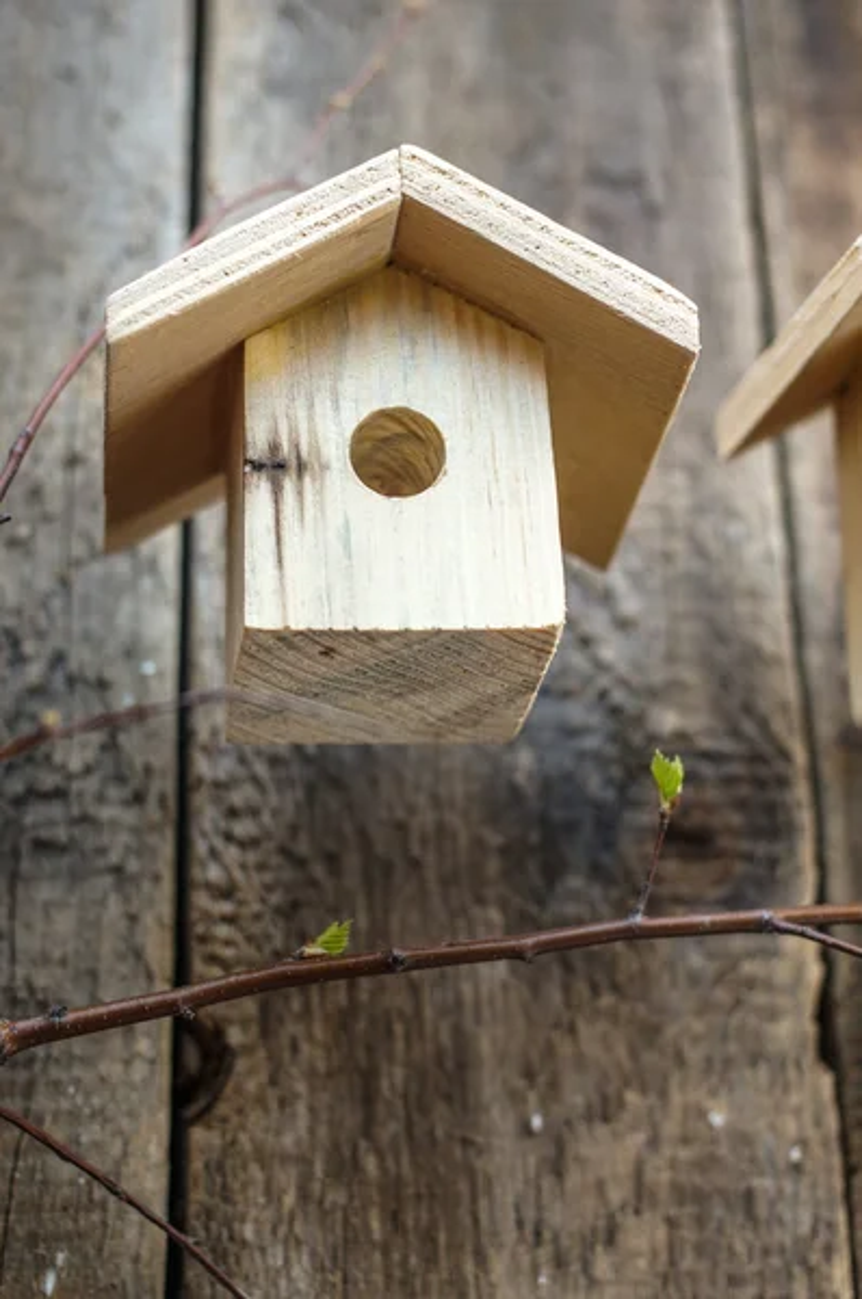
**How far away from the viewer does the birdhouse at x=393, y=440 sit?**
Roughly 418mm.

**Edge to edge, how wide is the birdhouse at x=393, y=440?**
Looks like 90mm.

